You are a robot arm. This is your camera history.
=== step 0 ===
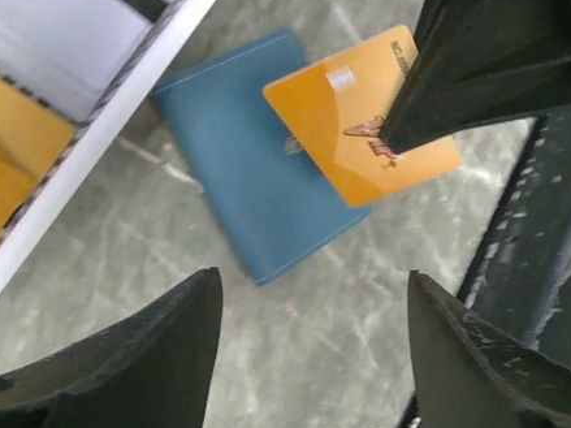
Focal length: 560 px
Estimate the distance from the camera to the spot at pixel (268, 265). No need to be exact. 27 cm
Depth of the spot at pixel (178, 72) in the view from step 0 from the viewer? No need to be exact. 27 cm
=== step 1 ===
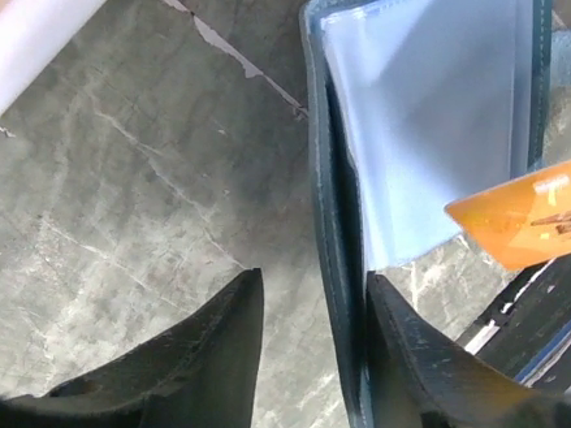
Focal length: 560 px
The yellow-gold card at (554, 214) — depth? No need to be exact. 15 cm
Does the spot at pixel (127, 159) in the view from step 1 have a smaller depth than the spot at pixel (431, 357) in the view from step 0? no
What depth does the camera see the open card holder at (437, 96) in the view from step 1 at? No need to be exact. 17 cm
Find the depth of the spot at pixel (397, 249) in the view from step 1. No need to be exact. 20 cm
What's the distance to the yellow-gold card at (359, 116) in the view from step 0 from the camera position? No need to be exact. 21 cm
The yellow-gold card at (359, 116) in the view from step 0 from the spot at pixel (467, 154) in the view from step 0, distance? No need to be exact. 16 cm
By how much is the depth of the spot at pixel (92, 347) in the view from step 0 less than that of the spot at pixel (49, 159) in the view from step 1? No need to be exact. 5 cm
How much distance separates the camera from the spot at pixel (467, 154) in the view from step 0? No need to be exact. 34 cm
